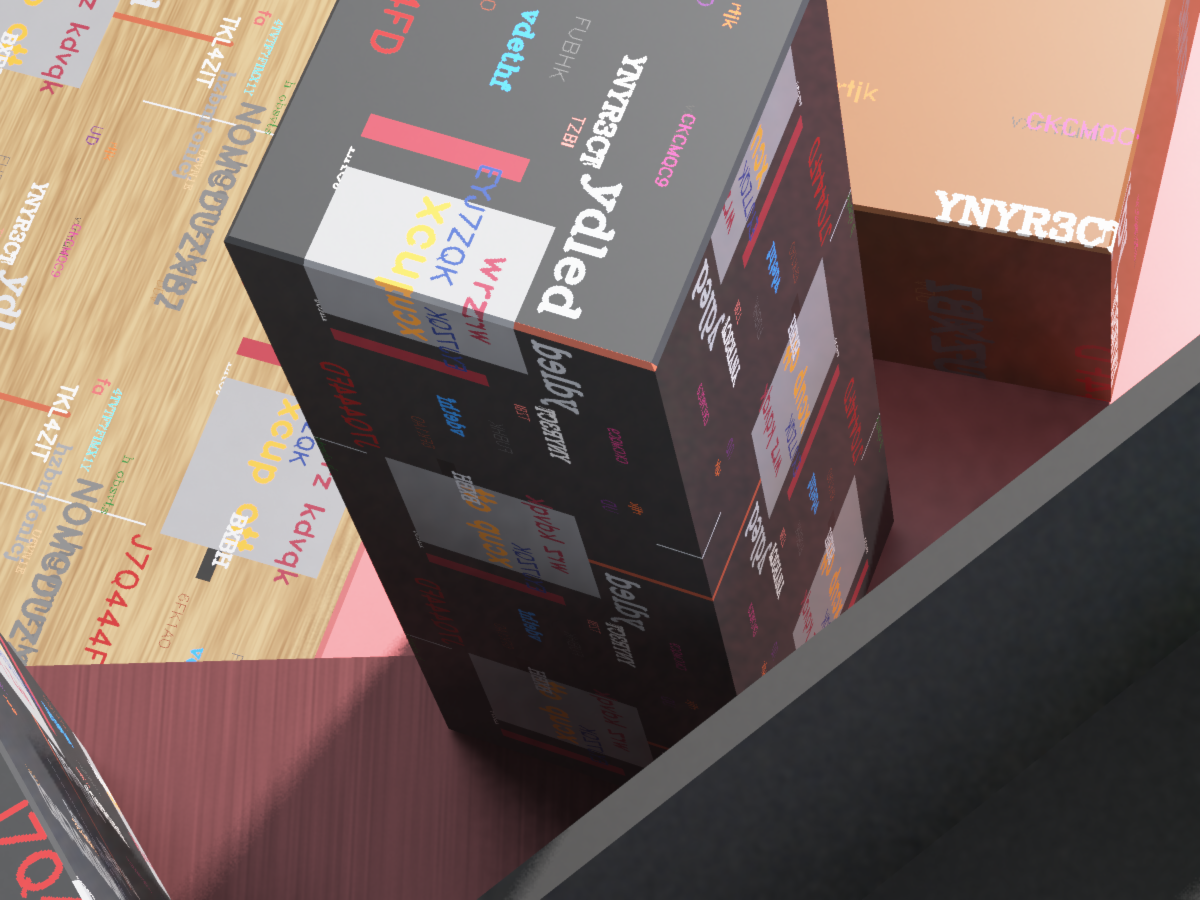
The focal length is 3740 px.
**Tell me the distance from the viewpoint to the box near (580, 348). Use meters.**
0.532 meters

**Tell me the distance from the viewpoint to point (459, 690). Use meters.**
0.708 meters

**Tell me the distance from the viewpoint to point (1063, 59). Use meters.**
0.706 meters

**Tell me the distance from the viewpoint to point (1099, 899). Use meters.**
0.702 meters

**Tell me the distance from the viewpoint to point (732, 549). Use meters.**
0.611 meters

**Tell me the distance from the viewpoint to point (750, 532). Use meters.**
0.620 meters

